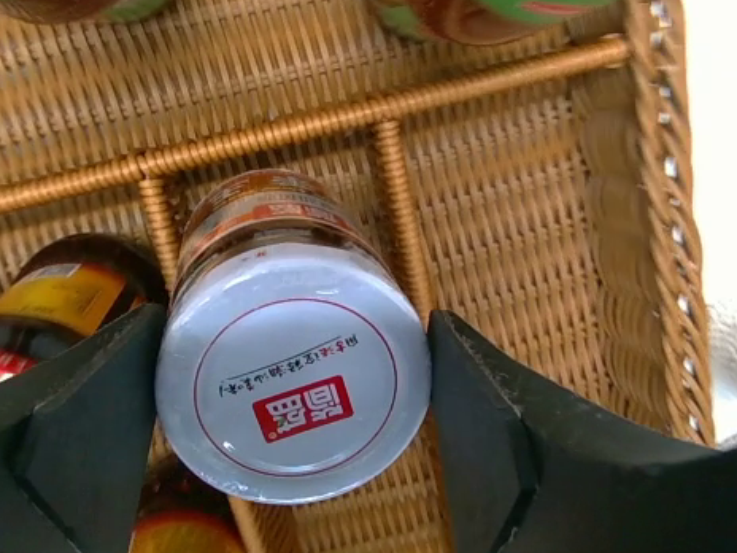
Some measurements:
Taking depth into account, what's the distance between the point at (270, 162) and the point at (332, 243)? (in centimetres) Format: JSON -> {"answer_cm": 13.2}
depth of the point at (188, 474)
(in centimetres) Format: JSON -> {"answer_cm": 27.5}
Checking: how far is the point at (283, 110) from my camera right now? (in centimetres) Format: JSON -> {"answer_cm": 25.3}
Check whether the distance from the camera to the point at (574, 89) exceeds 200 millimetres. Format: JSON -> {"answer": true}
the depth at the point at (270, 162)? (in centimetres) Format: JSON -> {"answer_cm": 25.8}
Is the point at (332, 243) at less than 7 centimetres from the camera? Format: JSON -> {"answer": false}
